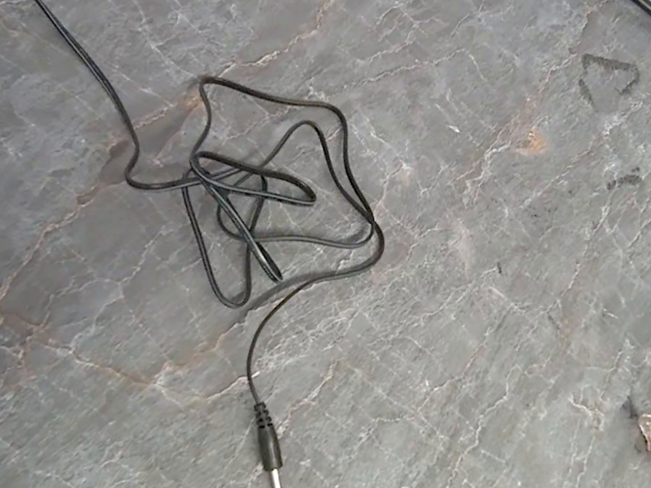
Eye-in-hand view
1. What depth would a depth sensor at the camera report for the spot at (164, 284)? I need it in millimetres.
~270 mm
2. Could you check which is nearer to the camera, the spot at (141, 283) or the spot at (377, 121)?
the spot at (141, 283)
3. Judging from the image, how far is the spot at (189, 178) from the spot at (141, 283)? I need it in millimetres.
~47 mm
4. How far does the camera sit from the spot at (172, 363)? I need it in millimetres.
~259 mm
